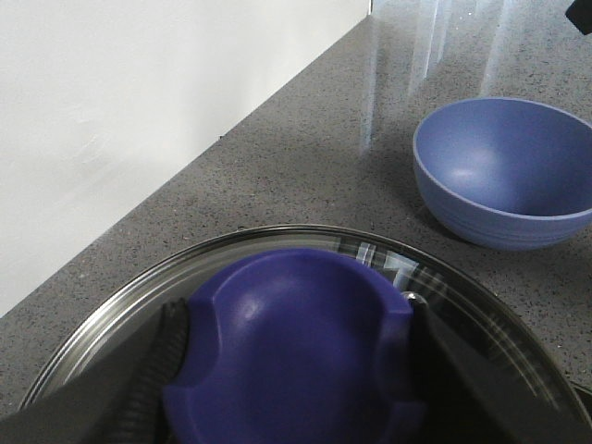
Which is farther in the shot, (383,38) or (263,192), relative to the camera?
(383,38)

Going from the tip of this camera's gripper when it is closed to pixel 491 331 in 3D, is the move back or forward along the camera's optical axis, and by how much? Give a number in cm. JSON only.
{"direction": "forward", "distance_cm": 5.1}

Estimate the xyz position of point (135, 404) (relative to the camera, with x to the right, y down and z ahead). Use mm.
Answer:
(-32, 40, 91)

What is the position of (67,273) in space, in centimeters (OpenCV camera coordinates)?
(-18.6, 5.6, 37.3)

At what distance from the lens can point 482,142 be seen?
0.417m

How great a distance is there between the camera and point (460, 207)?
1.101 ft

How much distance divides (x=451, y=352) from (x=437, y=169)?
1.093ft

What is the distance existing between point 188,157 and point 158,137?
0.165 ft

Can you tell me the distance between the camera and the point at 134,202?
1.377 feet

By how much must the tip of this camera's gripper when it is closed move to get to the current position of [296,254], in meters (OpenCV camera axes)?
(0.000, -0.020, 0.002)

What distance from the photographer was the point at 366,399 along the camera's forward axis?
10.0 cm

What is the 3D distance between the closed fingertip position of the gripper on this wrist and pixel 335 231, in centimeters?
8.4

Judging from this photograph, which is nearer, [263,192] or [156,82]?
[156,82]

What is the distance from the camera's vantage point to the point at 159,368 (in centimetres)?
9.8

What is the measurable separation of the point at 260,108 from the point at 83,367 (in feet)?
1.550

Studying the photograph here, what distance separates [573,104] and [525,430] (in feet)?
1.764

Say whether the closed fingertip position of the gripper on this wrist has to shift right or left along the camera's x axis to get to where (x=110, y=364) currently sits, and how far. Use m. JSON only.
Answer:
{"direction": "left", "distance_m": 0.033}

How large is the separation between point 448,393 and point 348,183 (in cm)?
34.5

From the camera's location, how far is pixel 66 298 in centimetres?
35.5

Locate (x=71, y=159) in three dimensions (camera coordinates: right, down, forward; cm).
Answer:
(-17.0, -3.3, 34.6)

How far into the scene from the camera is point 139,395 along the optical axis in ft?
0.300

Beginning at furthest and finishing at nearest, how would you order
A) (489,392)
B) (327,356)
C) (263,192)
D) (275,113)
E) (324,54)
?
1. (324,54)
2. (275,113)
3. (263,192)
4. (327,356)
5. (489,392)

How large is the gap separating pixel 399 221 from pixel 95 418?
345mm

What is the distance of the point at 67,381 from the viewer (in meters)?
0.075

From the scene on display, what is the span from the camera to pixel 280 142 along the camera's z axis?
1.589 feet

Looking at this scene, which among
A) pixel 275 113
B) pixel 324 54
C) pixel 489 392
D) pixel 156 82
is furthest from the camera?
pixel 324 54

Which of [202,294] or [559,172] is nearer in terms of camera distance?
[202,294]
